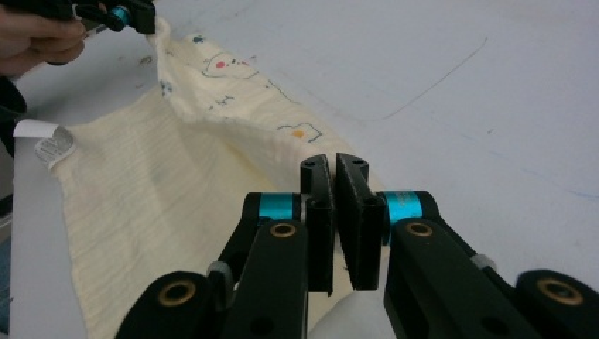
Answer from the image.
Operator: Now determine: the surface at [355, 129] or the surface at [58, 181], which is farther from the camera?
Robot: The surface at [58, 181].
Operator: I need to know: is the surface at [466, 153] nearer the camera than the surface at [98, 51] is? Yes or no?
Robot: Yes.
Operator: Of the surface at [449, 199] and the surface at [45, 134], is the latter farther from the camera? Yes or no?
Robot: Yes.
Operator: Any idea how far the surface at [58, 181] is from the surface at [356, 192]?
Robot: About 300 mm.
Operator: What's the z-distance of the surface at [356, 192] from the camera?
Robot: About 83 mm.
